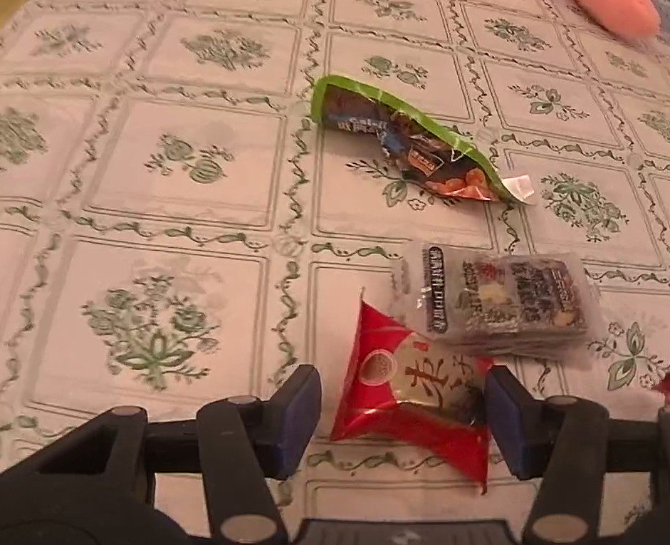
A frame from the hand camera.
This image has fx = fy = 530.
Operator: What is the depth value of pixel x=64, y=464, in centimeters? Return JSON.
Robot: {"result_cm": 7.7}
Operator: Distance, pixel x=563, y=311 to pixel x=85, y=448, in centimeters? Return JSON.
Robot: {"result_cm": 17.0}
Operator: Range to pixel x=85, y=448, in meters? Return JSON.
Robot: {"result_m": 0.082}
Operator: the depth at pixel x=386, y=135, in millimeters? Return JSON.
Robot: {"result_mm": 235}
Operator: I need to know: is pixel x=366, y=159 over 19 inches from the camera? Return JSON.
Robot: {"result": false}
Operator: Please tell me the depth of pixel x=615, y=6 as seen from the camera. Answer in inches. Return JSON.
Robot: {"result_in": 14.6}
